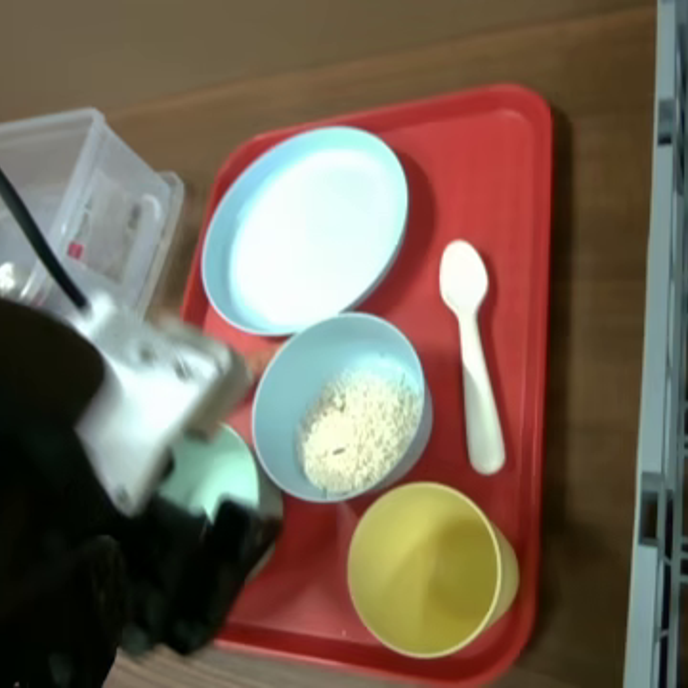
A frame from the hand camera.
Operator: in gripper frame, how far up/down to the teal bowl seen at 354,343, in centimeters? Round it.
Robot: 10 centimeters down
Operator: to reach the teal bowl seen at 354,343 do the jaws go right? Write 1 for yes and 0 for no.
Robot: 0
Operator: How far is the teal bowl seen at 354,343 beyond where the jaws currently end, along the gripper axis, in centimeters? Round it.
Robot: roughly 30 centimeters
